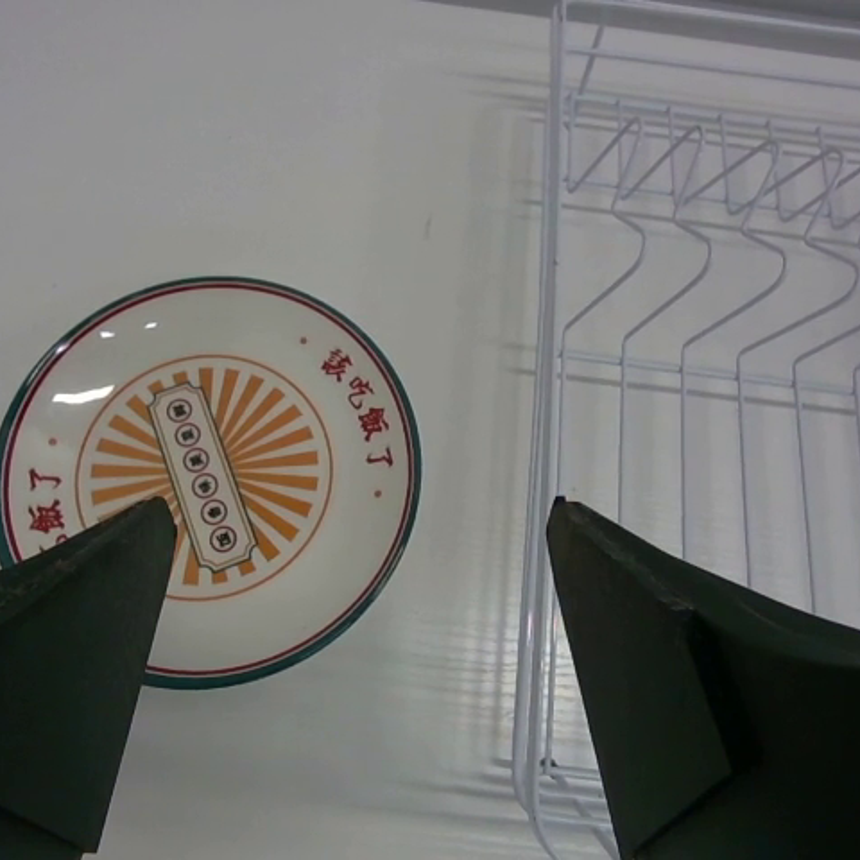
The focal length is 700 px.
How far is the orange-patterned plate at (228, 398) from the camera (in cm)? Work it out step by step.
Real span ~ 20.2 cm
Edge pixels: (57, 343), (370, 602)
Apparent span = sqrt((370 - 57)**2 + (602 - 343)**2) = 406 px
Distance = focal length * real span / apparent span = 700 * 20.2 / 406 = 34.8 cm
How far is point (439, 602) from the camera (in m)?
0.333
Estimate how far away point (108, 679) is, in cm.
11.6
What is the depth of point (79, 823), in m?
0.105
